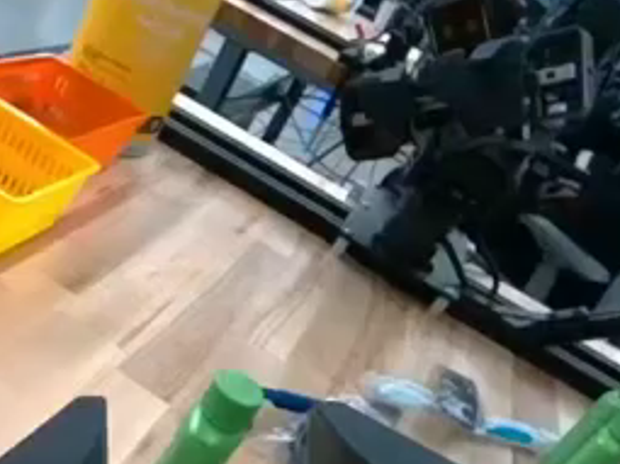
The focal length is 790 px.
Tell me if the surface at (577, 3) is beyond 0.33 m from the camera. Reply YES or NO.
YES.
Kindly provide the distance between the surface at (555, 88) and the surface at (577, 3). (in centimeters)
11.7 cm.
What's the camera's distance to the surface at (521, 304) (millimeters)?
821 mm.
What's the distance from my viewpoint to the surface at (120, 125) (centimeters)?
61.7 cm.
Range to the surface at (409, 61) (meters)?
0.656 m.
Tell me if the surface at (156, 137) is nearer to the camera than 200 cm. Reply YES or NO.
YES.
